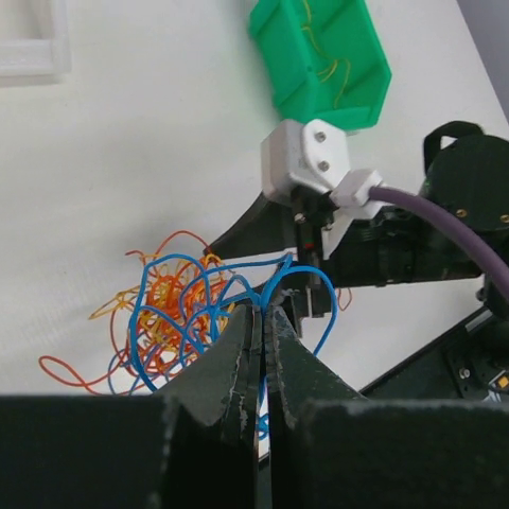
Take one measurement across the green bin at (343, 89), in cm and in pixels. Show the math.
Actual size ≈ 14.3 cm
Edge pixels: (266, 65), (387, 65)
Size in the image = 387 - 266 = 121 px
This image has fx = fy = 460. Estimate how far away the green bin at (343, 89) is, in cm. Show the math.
Depth = focal length · actual size / size in the image = 460 · 14.3 / 121 = 54.4 cm
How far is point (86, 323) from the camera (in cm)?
41.1
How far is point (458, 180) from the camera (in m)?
0.240
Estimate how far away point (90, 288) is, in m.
0.419
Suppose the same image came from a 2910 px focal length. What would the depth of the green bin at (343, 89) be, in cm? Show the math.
Depth = focal length · actual size / size in the image = 2910 · 14.3 / 121 = 343.9 cm
